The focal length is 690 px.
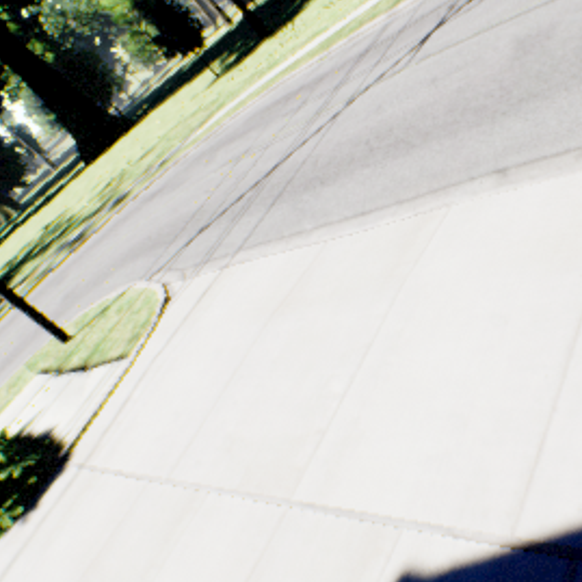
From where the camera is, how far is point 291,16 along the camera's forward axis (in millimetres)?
34889

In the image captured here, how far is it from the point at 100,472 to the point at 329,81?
10.5 m

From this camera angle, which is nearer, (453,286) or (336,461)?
(336,461)

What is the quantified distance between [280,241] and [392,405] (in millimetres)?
5003

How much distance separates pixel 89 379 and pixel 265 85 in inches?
525

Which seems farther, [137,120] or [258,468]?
[137,120]

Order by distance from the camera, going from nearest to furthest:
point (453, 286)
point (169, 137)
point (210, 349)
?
point (453, 286) < point (210, 349) < point (169, 137)

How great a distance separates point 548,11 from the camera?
8.86m

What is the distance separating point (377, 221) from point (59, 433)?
5537 mm

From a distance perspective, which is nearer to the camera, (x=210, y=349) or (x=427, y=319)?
(x=427, y=319)

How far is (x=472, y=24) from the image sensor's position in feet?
36.1

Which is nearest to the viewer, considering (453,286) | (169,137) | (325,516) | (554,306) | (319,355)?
(554,306)

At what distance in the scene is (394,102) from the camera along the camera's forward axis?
35.6 ft

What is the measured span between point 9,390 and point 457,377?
1192cm

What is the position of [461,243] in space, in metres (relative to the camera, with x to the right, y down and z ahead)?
(1.55, -0.43, 6.04)

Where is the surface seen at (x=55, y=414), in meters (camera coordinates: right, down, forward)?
(-3.37, 1.78, 11.27)

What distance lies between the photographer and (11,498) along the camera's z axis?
9365 mm

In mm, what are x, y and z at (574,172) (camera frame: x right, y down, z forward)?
(2425, -1020, 5546)

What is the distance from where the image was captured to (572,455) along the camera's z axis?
3.64 m

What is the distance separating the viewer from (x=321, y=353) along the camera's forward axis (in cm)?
653

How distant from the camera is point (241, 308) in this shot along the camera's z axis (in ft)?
29.4

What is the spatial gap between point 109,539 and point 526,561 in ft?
15.6

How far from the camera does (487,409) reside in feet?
14.3
